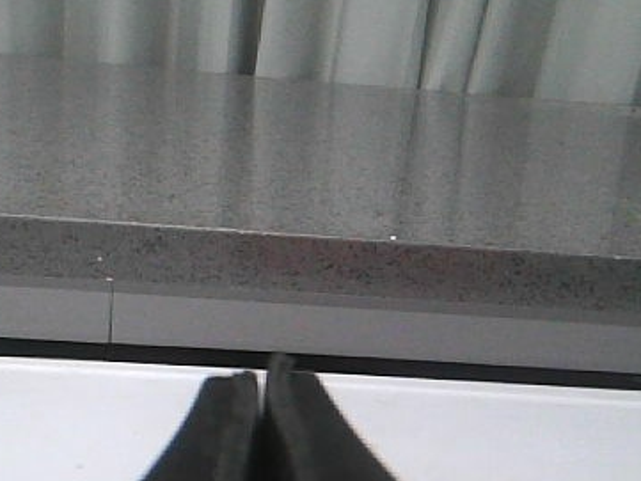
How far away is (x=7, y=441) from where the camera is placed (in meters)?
0.470

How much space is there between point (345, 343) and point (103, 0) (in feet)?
2.386

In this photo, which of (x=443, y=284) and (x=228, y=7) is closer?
(x=443, y=284)

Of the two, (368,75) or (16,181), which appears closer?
(16,181)

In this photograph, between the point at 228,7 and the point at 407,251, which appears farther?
the point at 228,7

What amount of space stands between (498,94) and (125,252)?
817 mm

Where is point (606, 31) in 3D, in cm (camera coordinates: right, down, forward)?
(39.1, -28.8, 123.2)

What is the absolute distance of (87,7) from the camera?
44.87 inches

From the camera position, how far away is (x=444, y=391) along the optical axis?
58.5cm

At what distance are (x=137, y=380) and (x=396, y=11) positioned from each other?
773 mm

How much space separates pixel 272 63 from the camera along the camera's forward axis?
1186mm

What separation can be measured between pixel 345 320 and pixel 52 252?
0.195 m

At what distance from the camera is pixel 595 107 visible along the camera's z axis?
3.823ft

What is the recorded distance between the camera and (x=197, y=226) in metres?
0.545

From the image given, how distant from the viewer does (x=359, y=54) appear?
119.3 cm

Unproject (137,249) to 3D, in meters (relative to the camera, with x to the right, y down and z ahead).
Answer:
(-0.115, 0.006, 0.541)

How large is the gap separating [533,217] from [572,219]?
0.029 metres

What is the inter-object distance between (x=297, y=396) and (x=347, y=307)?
0.469 m

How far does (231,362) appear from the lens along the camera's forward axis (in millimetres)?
584

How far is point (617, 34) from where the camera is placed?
123.2cm

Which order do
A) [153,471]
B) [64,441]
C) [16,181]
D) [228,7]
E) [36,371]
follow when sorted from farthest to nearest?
1. [228,7]
2. [16,181]
3. [36,371]
4. [64,441]
5. [153,471]

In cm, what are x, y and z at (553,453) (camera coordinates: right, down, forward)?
(13.6, 12.5, 52.8)

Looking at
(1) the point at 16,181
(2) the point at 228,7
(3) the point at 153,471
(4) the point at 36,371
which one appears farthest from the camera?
(2) the point at 228,7
